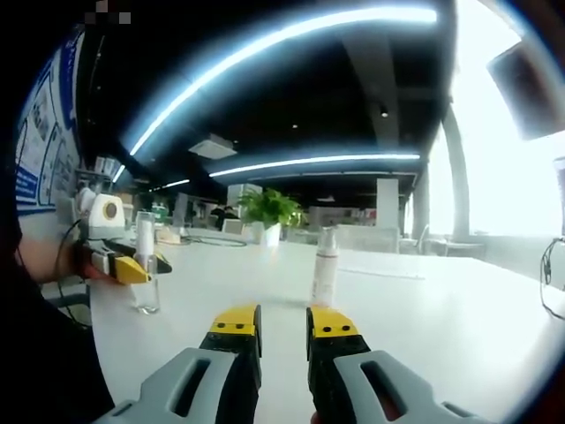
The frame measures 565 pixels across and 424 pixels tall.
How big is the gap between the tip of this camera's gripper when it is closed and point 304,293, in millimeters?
212

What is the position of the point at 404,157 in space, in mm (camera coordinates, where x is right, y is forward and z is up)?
(2605, 3568, 1401)

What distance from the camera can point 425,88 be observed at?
1.68 m

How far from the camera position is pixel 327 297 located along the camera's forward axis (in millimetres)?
262

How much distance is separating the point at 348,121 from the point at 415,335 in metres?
3.41

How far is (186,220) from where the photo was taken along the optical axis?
4987 millimetres

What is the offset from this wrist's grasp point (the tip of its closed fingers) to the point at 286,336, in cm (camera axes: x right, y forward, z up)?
(-1.6, 4.7, -7.3)

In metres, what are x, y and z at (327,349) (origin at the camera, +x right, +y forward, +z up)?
(0.015, 0.064, -0.055)

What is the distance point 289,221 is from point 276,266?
1.620 feet

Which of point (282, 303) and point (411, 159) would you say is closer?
point (282, 303)

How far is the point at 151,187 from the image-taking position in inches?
187.53

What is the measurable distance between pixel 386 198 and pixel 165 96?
582.7 cm

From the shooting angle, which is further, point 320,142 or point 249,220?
point 320,142

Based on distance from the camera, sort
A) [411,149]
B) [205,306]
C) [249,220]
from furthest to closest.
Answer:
[411,149]
[249,220]
[205,306]

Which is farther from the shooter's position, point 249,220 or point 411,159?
point 411,159

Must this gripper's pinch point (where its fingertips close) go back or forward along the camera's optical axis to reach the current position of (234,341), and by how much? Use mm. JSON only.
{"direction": "back", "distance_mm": 64}

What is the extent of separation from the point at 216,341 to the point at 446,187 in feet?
11.33

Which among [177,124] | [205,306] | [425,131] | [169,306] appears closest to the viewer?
[169,306]

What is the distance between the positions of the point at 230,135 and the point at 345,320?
13.367 feet

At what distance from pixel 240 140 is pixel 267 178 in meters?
1.84

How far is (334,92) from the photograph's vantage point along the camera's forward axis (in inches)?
88.28

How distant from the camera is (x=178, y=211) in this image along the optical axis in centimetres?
497.7

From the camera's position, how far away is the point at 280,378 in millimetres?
106

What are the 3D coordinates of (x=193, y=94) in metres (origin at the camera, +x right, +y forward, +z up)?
(-1.563, 2.214, 2.004)

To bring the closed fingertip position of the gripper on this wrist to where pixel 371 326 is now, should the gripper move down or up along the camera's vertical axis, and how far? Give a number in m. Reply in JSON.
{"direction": "down", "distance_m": 0.082}

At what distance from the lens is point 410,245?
92.78 inches

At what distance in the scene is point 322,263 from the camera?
0.27 meters
